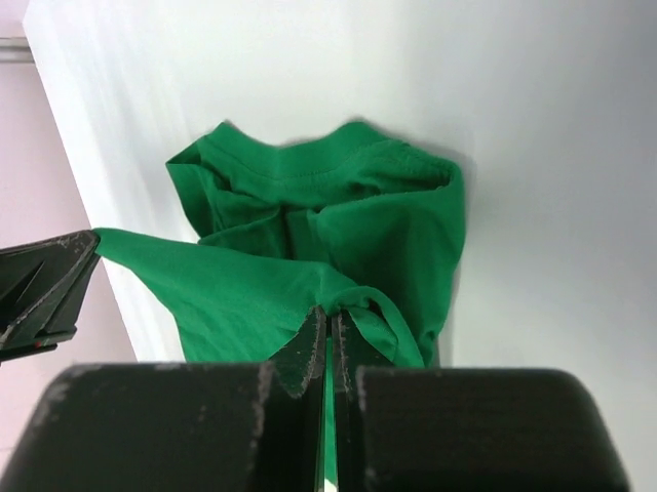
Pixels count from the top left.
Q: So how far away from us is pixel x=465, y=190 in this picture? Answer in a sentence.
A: It's 16.9 centimeters away.
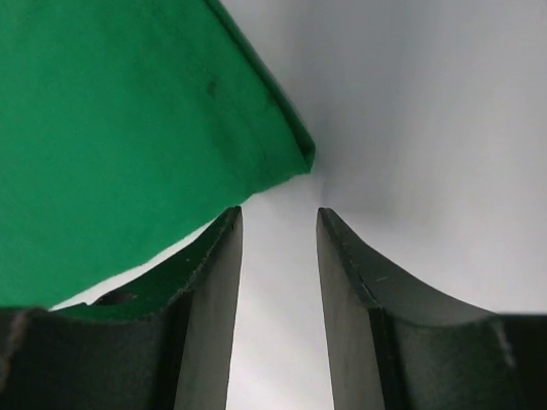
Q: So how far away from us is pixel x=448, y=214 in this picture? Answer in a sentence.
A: It's 13.6 centimeters away.
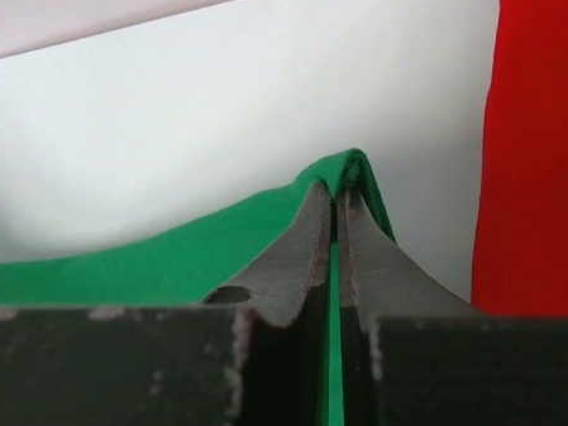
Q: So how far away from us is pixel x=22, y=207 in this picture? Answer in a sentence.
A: It's 47.3 centimeters away.
